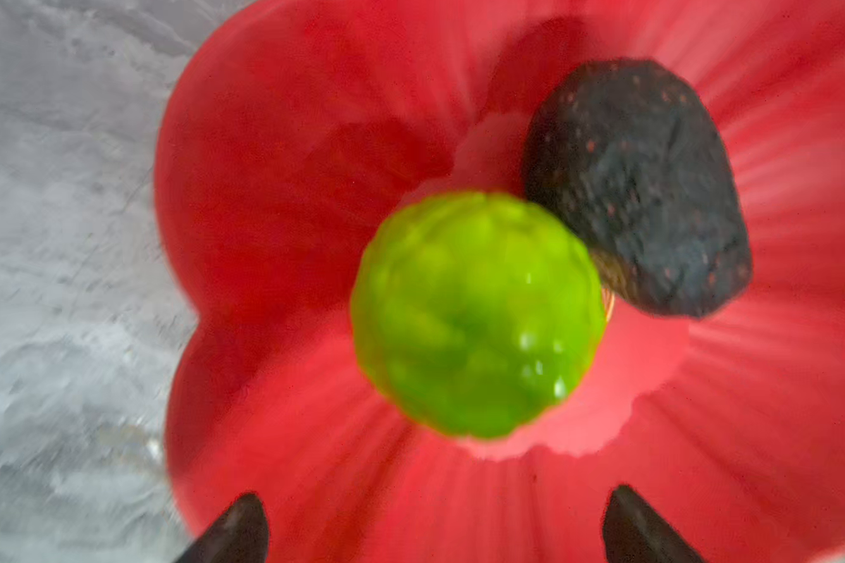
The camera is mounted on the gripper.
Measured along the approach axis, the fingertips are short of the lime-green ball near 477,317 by 2 cm.
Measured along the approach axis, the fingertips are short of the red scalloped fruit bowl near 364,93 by 8 cm.
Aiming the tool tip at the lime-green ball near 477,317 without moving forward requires 1 cm right and 4 cm up.
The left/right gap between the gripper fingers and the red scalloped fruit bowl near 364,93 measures 2 cm left.
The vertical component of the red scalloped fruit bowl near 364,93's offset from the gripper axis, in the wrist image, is 7 cm up.
